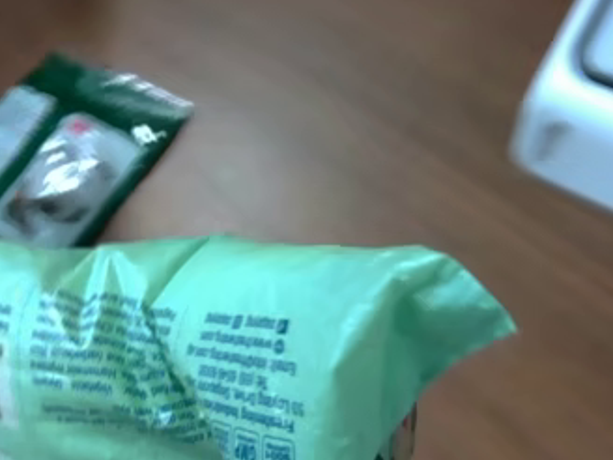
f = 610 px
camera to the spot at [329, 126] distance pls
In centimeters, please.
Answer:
38.7 centimeters
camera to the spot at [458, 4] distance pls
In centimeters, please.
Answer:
40.9 centimeters
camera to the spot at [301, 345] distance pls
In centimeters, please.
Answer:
7.5 centimeters
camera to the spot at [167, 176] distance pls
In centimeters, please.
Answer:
39.4 centimeters
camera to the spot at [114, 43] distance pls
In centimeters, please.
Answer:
45.6 centimeters
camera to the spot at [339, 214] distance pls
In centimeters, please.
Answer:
35.9 centimeters
